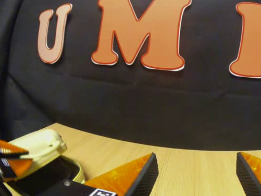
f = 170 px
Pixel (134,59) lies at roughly 56.2cm from the camera.
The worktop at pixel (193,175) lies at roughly 48.3cm from the camera.
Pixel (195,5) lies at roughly 43.3cm from the camera.
